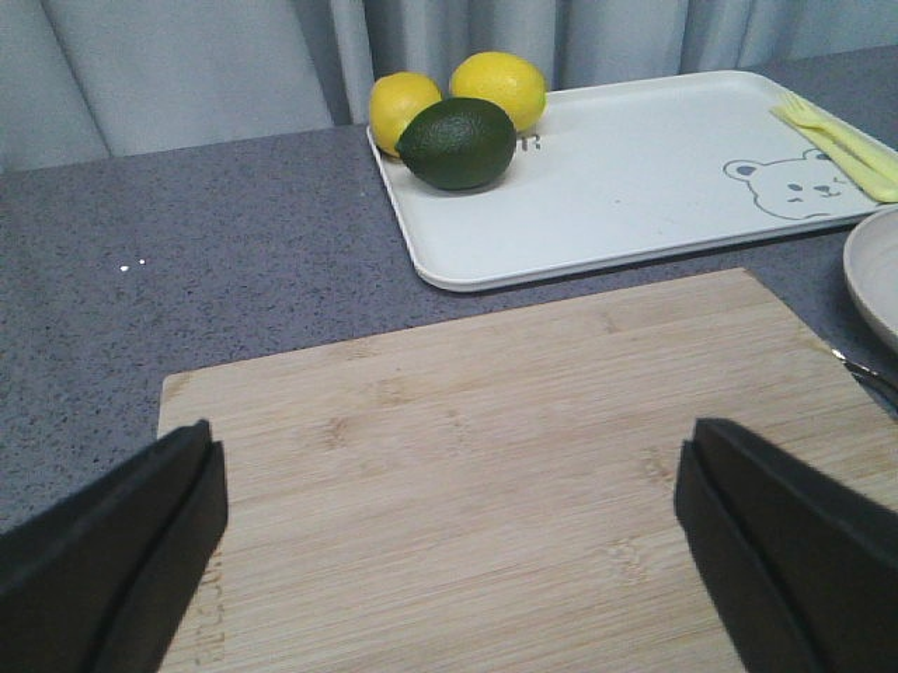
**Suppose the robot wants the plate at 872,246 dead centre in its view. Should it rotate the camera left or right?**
Right

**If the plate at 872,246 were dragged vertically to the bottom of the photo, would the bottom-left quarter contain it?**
No

